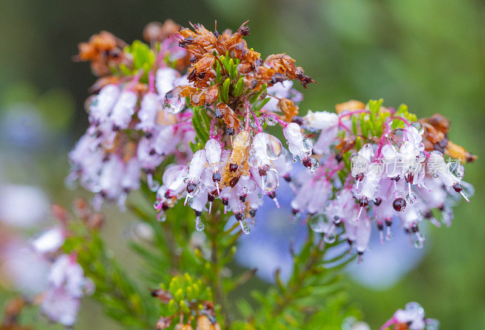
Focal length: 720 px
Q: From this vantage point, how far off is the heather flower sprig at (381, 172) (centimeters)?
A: 11.0 centimeters.
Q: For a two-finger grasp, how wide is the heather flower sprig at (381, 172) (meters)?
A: 0.029 meters.
